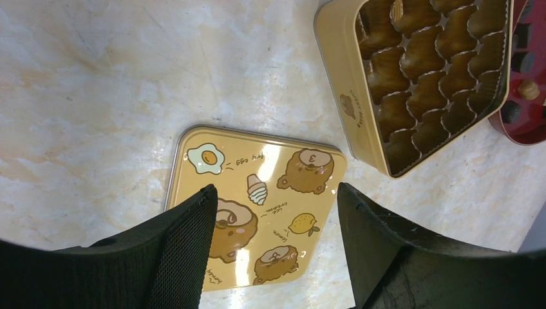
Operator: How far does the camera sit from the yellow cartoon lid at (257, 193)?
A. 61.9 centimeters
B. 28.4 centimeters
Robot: B. 28.4 centimeters
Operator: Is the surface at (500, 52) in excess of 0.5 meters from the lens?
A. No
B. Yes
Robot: A. No
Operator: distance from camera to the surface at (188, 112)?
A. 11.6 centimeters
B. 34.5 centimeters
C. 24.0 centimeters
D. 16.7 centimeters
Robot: C. 24.0 centimeters
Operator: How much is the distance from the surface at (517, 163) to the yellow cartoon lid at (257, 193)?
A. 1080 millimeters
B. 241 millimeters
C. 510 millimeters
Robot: C. 510 millimeters
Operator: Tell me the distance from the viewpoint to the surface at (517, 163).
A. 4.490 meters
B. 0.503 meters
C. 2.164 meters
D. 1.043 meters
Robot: B. 0.503 meters
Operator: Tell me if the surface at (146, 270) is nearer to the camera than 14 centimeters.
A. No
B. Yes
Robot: B. Yes
